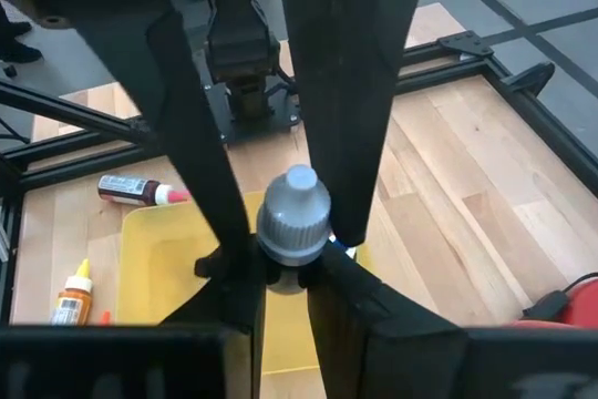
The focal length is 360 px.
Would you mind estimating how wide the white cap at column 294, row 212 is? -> 17 millimetres
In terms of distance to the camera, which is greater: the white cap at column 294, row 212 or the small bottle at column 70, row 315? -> the small bottle
